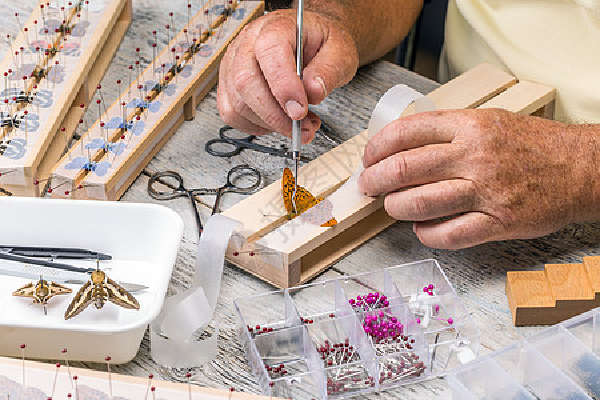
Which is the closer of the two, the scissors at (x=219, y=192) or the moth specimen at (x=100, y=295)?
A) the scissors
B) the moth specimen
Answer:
B
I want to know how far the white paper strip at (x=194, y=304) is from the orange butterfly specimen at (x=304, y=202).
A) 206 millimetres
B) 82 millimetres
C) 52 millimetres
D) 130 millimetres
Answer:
D
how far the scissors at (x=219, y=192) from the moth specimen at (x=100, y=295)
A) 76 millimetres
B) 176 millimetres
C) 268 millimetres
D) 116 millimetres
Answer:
B
